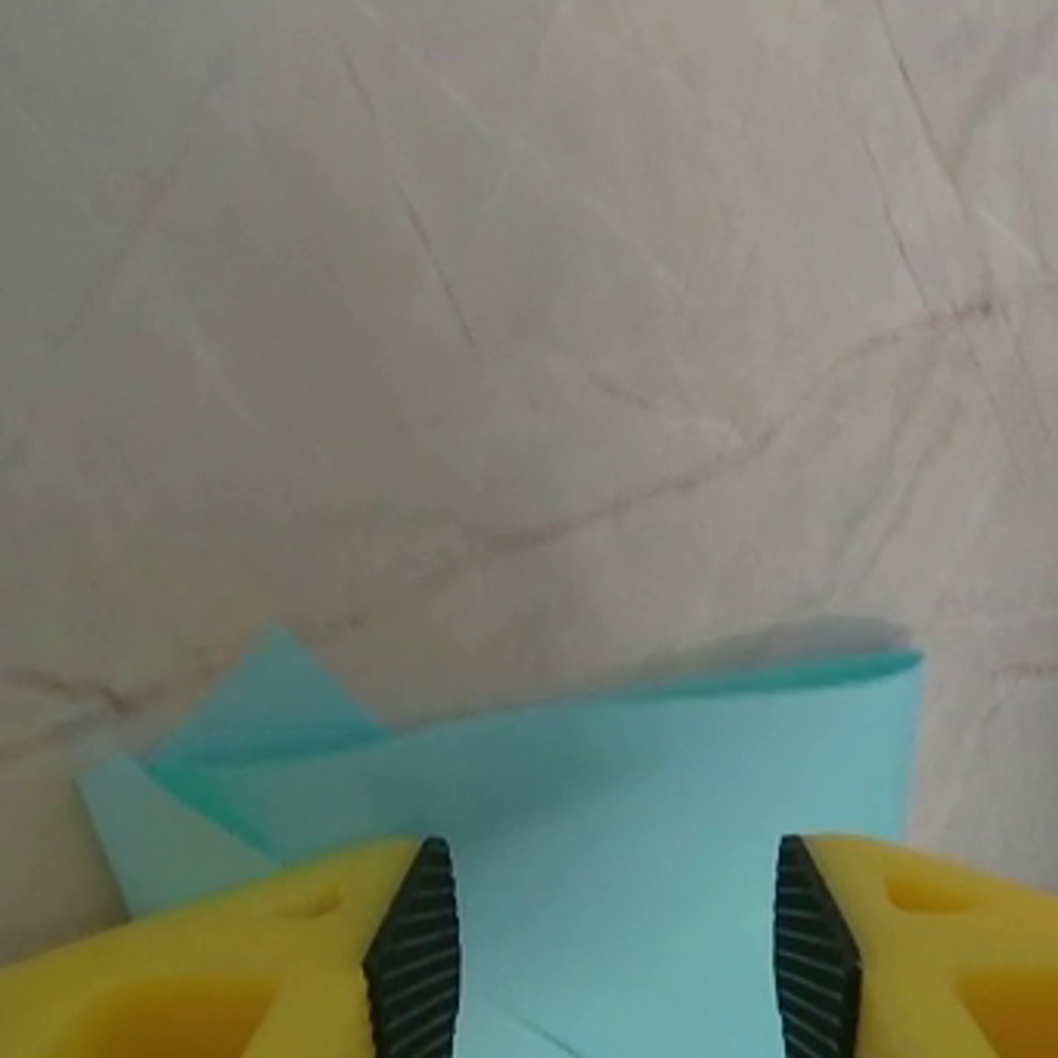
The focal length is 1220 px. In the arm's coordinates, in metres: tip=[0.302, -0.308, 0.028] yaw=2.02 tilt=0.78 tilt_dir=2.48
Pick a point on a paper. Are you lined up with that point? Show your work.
Paper: at (612, 826)
Where the gripper would land if lowered straight down: (523, 847)
Offset right in the picture ≈ 0.010 m
Offset up in the picture ≈ -0.002 m
Picture right, in the arm's axes = (cos(yaw), sin(yaw)) = (cos(2.02), sin(2.02)) = (-0.434, 0.901)
Picture up, in the arm's axes = (-sin(yaw), cos(yaw)) = (-0.901, -0.434)
Move = offset right × picture right + offset up × picture up = 0.010 × (-0.434, 0.901) + (-0.002) × (-0.901, -0.434) = (-0.003, 0.010) m
Target = tip + move = (0.302, -0.308) + (-0.003, 0.010) = (0.299, -0.298) m
Distance to move = √((-0.003)² + 0.010²) = 0.010 m
Lined up (within 0.02 m)? 0.010 < 0.02, so yes
